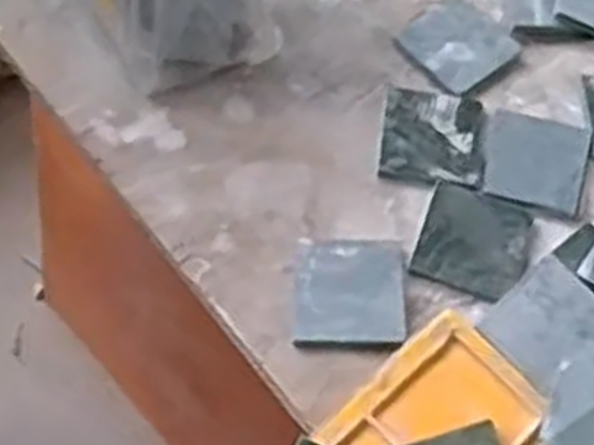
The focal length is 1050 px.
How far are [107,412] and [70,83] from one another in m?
0.463

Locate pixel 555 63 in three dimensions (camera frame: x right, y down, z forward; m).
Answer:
(0.134, -0.082, 0.532)

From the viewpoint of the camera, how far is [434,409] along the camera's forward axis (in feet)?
1.423

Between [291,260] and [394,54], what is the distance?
0.127 m

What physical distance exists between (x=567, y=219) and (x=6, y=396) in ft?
1.953

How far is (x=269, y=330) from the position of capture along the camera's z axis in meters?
0.455

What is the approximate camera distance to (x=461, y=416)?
43.2 centimetres

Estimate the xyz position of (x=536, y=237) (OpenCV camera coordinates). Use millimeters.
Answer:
(111, 7, 479)

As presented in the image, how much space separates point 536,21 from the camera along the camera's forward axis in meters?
0.530

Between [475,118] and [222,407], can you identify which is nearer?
[475,118]

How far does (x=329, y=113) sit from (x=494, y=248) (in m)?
0.106

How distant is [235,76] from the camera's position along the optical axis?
1.694 feet

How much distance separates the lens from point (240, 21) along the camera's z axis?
20.29 inches

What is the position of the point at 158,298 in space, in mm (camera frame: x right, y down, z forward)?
(-97, 53, 752)

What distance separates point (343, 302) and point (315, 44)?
5.62 inches

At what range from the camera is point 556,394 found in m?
0.422

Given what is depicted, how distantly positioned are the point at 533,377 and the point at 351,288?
3.44 inches

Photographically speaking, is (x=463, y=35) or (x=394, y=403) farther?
(x=463, y=35)

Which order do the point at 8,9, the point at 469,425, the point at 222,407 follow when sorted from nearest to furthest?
the point at 469,425 → the point at 8,9 → the point at 222,407

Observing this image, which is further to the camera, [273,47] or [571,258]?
[273,47]

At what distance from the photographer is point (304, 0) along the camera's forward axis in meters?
0.538

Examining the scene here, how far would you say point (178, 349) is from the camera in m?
0.752

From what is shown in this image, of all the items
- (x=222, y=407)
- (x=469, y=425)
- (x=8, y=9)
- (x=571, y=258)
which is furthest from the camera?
(x=222, y=407)
